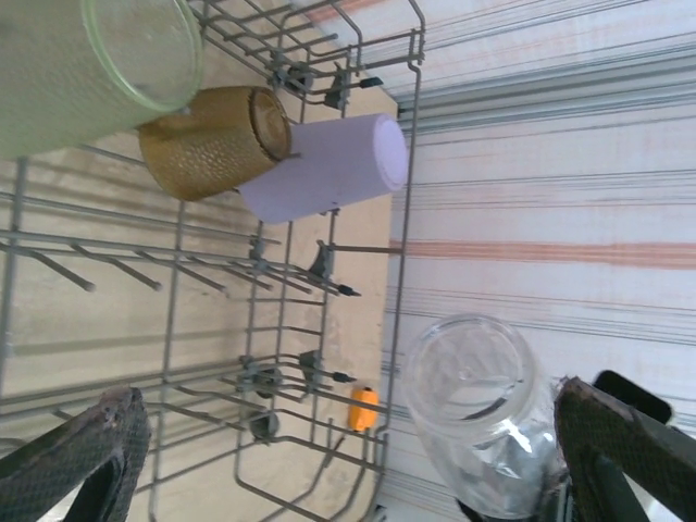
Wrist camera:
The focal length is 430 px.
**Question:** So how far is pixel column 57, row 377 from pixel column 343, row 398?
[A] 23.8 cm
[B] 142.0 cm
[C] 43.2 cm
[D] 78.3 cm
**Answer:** [A]

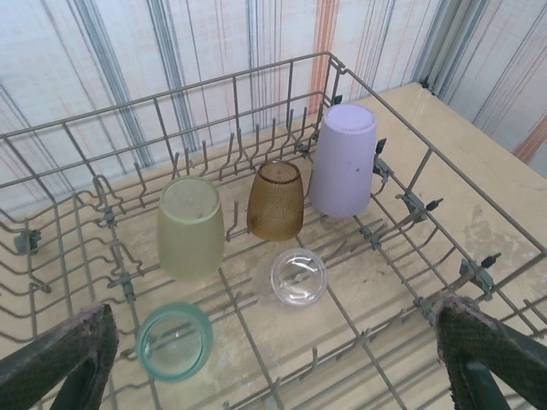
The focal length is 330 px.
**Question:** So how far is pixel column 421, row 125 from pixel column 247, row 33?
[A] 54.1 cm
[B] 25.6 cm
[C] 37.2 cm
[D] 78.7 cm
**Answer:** [C]

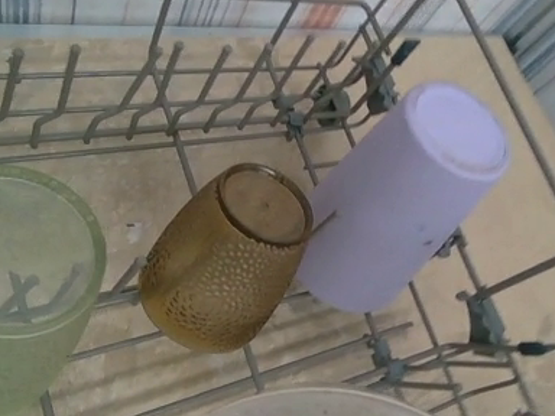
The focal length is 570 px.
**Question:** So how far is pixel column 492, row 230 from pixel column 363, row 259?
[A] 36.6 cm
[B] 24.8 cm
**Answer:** [B]

